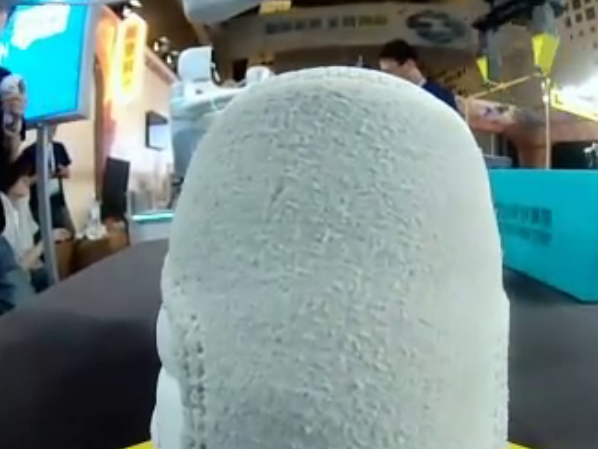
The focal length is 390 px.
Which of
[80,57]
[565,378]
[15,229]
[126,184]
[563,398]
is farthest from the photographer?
[126,184]

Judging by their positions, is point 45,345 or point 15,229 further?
point 15,229

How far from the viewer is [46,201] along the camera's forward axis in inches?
50.38

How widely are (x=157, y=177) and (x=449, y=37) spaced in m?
5.325

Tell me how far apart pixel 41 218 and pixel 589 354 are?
162.8 centimetres

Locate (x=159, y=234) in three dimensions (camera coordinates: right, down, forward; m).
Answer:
(-0.501, 0.022, 1.331)

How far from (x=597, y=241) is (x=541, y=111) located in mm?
6399

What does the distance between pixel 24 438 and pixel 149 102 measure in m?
6.074

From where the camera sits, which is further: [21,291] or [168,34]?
[168,34]

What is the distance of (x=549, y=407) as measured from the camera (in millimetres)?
158

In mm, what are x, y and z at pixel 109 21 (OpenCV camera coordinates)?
(-2467, -2756, 4129)

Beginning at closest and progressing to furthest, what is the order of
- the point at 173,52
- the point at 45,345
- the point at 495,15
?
the point at 45,345 → the point at 495,15 → the point at 173,52

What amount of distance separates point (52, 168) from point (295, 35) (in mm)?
4858

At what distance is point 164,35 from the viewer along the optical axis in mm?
5555

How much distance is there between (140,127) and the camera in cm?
516.9

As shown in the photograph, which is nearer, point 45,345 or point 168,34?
point 45,345

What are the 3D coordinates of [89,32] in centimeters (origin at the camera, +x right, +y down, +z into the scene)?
(-80.8, -77.9, 121.0)

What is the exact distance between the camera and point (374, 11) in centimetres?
594.4

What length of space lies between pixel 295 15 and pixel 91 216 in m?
5.739

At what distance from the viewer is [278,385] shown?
1.83 inches

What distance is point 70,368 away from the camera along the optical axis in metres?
0.223

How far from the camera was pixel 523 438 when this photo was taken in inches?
5.42

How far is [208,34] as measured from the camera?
20.134ft
